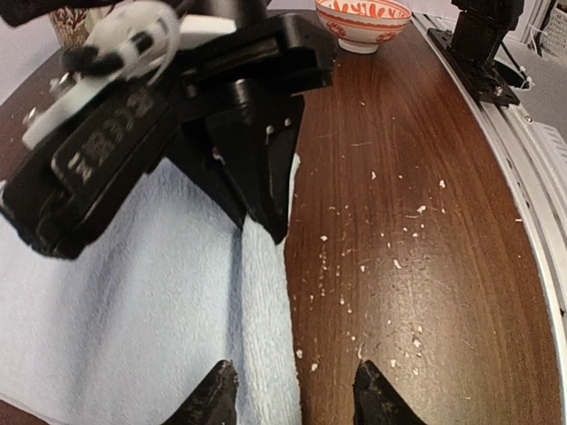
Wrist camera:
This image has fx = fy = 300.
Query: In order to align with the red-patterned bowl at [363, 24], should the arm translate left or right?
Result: right
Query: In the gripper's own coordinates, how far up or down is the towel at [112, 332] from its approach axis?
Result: The gripper should go 0.028 meters down.
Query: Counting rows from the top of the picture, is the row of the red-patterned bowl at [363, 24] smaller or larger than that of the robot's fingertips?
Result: The row number is smaller for the red-patterned bowl at [363, 24].
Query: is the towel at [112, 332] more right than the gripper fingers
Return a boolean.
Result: false
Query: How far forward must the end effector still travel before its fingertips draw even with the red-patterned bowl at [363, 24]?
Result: 0.256 meters in the pointing direction.
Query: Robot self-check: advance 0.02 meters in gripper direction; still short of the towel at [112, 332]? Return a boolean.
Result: true
